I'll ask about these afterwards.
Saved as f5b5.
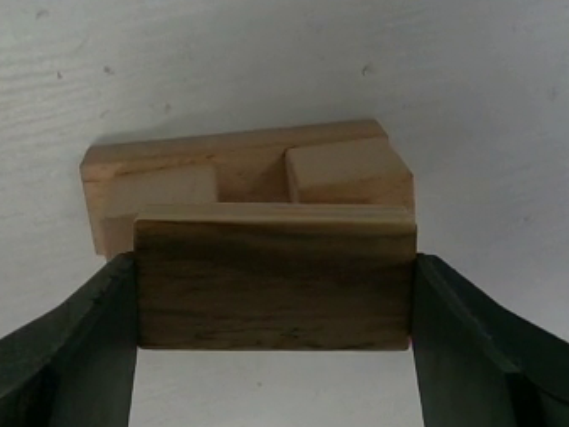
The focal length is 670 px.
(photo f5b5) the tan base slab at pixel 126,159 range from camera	19 centimeters
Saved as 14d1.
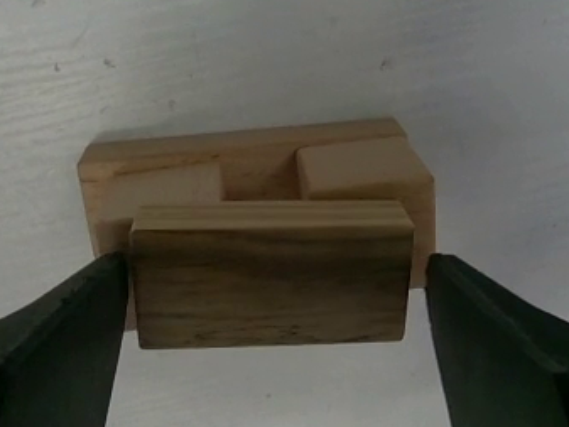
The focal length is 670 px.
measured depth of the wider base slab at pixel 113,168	18 centimeters
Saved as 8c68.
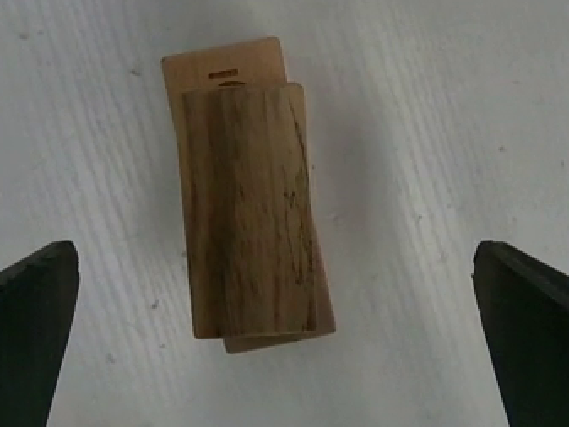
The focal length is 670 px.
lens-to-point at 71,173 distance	21 centimeters
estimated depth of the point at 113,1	20 centimeters
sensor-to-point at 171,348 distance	22 centimeters
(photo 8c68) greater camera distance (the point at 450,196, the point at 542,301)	the point at 450,196
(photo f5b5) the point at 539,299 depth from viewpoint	24 centimeters
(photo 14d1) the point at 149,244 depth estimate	14 centimeters
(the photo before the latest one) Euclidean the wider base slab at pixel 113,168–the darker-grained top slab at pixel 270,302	6 centimeters
